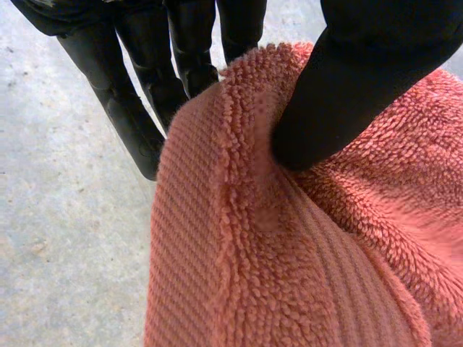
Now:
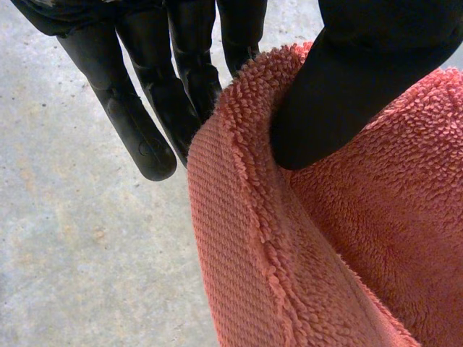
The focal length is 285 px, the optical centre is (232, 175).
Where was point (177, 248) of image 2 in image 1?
[130, 253]
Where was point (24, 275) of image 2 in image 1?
out of view
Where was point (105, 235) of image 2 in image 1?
[46, 247]
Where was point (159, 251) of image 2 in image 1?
[110, 258]
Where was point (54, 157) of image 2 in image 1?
out of view
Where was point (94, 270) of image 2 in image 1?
[35, 287]
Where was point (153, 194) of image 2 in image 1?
[99, 198]
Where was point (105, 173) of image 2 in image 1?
[42, 179]
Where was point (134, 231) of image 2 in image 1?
[80, 240]
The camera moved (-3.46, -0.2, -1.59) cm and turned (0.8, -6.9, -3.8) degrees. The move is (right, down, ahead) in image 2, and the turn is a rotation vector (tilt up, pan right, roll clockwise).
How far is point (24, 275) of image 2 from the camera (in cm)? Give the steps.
Same point in image 1: out of view, so can't triangulate
Estimated depth ≈ 58.3 cm
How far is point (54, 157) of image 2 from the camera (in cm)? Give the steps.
Same point in image 1: out of view, so can't triangulate
Estimated depth ≈ 65.1 cm
